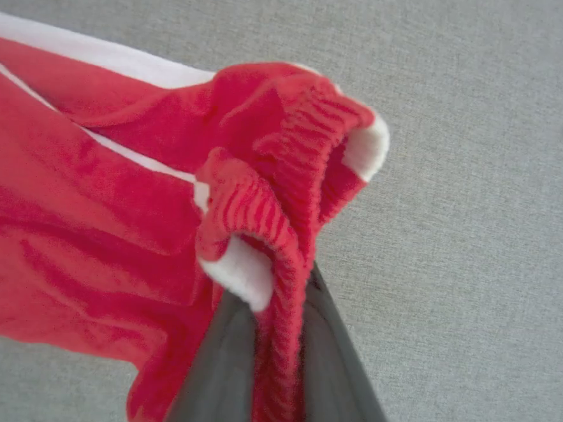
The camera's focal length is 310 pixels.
quick q: the surface at (131, 147) under 2 inches from the cam?
[A] Yes
[B] No
[B]

How far from the camera would you say the surface at (549, 199) is?
[A] 8.0 inches
[B] 36.7 inches
[C] 17.2 inches
[A]

How far away from the viewer does the surface at (391, 98) sit?
[A] 3.7 inches
[B] 7.0 inches
[B]

